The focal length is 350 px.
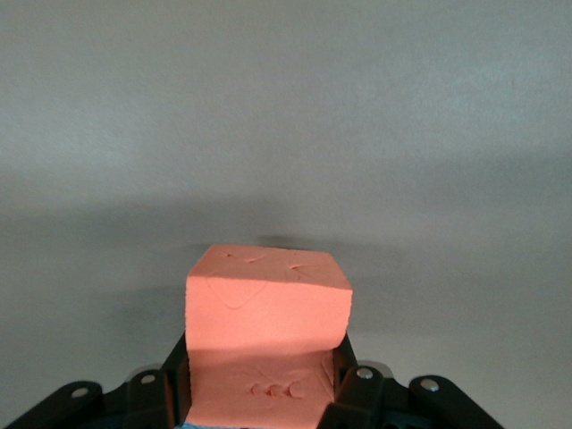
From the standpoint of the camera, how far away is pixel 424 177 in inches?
8.11

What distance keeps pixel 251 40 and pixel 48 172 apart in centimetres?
15.1

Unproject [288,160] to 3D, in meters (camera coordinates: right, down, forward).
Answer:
(0.000, -0.033, 0.208)

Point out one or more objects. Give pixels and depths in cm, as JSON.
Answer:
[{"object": "orange block", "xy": [268, 345], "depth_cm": 12.6}]

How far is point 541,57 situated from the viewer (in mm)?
193

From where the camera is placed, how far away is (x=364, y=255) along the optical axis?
21.5 centimetres

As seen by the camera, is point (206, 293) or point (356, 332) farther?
point (356, 332)

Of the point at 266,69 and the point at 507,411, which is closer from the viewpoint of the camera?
the point at 266,69

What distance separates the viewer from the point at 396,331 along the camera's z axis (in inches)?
8.73

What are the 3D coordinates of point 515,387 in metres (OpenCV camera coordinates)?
(0.148, 0.112, 0.224)

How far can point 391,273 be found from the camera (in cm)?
21.6

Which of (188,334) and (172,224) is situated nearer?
(188,334)

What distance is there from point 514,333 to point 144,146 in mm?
261

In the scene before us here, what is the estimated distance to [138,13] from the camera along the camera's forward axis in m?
0.20

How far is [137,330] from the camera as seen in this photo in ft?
0.75

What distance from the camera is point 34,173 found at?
217mm

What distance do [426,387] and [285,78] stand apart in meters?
0.17
